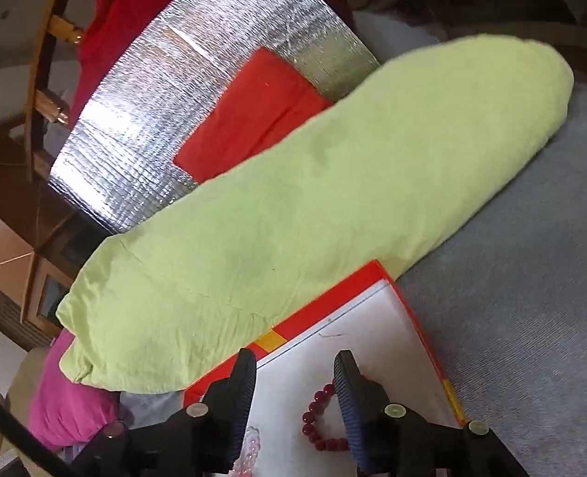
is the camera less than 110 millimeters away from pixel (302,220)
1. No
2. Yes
1
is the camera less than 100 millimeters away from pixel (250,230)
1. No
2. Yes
1
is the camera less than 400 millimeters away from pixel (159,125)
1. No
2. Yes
1
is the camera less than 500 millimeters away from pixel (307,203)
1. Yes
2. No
1
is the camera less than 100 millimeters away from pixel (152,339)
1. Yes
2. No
2
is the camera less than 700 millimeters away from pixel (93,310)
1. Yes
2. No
1
